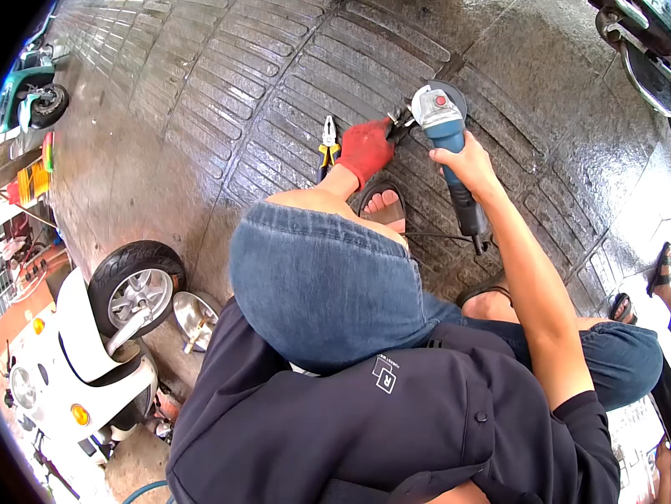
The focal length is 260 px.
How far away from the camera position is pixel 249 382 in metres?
0.186

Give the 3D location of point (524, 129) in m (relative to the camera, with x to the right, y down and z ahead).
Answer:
(0.397, -0.267, 0.396)

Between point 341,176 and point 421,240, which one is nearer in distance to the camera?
point 341,176

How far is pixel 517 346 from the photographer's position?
1.011 ft

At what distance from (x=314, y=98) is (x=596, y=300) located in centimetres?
102.8

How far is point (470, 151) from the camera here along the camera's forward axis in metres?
0.347

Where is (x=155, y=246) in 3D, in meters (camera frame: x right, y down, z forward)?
(-0.523, -0.015, 0.612)

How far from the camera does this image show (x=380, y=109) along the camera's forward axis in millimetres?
471

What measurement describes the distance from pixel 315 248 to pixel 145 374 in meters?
1.047

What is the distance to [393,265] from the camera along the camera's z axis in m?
0.182

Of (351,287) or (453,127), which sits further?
(453,127)

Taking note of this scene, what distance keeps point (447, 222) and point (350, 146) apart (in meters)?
0.275

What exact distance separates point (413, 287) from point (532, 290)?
0.669 feet

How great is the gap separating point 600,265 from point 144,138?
4.866 ft

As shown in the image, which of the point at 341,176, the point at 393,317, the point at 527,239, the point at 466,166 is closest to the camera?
the point at 393,317

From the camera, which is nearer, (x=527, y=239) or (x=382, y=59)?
(x=527, y=239)

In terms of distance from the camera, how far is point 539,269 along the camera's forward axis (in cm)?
26.0

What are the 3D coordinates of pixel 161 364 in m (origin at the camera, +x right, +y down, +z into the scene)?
(-0.980, 0.607, 1.089)

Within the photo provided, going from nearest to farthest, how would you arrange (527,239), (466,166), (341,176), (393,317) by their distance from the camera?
(393,317)
(527,239)
(466,166)
(341,176)

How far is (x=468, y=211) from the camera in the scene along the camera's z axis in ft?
1.300

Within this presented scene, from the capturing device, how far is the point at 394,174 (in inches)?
20.61

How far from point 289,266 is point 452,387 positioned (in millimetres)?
178

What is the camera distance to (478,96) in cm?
40.4
